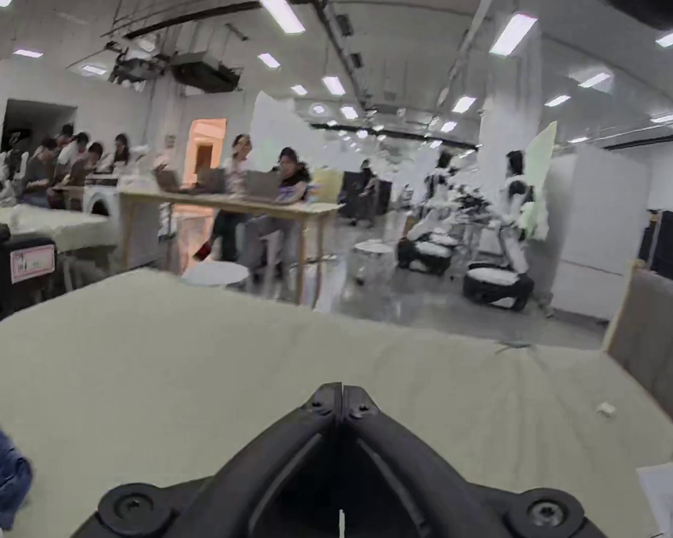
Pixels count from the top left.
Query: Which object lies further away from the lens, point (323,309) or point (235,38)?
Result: Point (235,38)
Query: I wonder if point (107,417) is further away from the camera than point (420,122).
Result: No
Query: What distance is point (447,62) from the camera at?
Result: 6.15 metres
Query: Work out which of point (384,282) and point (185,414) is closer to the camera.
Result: Point (185,414)
